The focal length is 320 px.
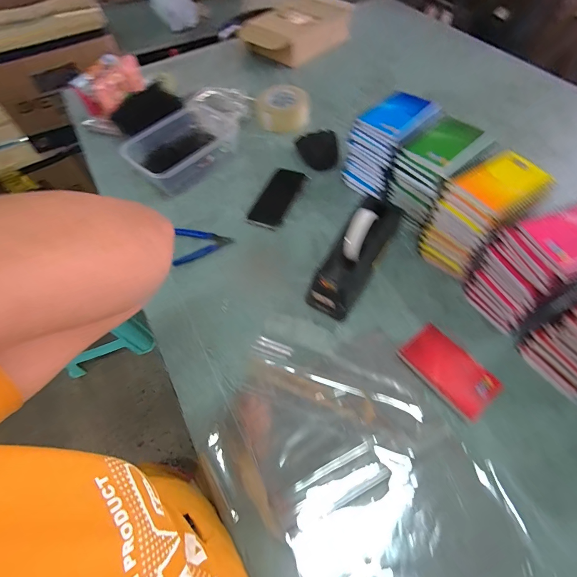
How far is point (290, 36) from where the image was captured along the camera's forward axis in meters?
0.985

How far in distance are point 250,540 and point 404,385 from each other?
0.933 feet

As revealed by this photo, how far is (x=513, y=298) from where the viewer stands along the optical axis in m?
0.484

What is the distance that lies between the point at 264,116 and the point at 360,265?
0.509 meters

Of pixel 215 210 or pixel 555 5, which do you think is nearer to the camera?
pixel 215 210

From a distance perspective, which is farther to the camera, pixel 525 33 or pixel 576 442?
pixel 525 33

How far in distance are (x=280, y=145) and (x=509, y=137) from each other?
2.547ft

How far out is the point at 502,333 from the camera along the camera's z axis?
20.14 inches

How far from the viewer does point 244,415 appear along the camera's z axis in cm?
47.1

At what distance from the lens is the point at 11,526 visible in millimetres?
168

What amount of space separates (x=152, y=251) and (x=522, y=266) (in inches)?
18.48

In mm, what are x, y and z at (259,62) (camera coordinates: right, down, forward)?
(-95, -734, 1042)

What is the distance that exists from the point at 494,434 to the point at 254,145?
0.775 meters

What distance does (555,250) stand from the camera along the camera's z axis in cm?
41.3

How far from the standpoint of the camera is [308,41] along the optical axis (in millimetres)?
994

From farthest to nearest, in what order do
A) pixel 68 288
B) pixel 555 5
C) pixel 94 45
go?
pixel 555 5 → pixel 94 45 → pixel 68 288

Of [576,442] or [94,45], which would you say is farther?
[94,45]

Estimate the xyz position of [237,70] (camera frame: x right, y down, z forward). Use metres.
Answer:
(-0.165, -0.711, 1.049)

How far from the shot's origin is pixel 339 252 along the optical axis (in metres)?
0.507

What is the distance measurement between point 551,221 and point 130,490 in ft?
1.886

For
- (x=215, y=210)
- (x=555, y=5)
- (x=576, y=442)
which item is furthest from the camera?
(x=555, y=5)

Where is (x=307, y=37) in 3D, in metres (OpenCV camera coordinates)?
(0.060, -0.774, 0.988)

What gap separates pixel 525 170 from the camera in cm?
51.1
